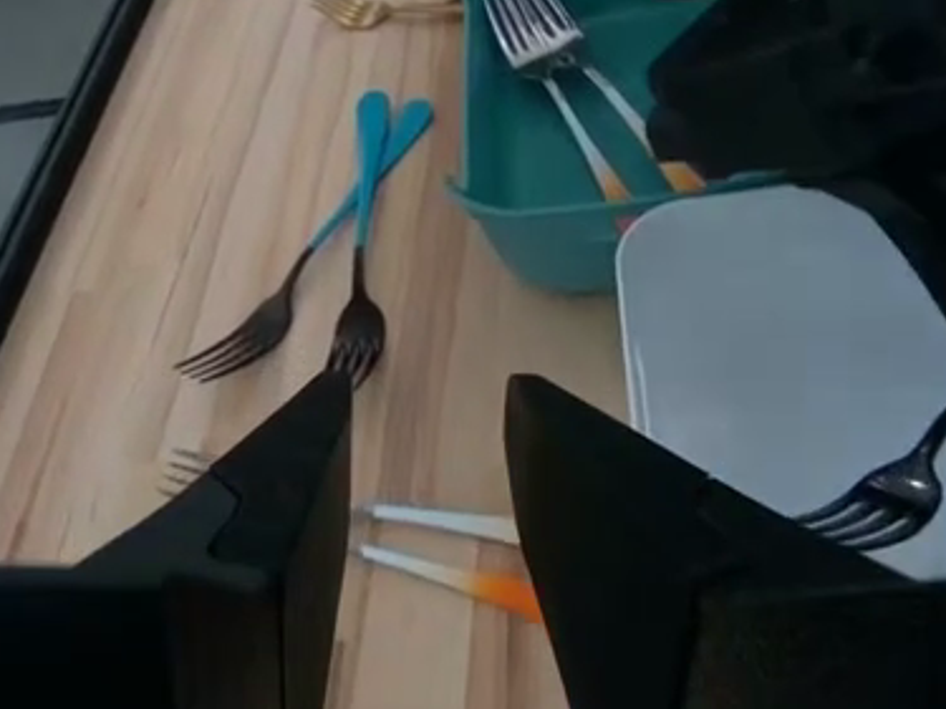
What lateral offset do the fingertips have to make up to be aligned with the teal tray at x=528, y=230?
The lateral move that lines the hand up with the teal tray at x=528, y=230 is 5.1 cm to the right.
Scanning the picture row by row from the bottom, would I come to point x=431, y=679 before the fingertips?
Yes.
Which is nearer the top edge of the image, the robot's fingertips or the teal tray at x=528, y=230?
The teal tray at x=528, y=230 is closer to the top edge than the robot's fingertips.
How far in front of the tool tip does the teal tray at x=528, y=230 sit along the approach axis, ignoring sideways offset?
Counting only the direction the gripper points, the teal tray at x=528, y=230 is ahead of the jaw tips by 20.9 cm.
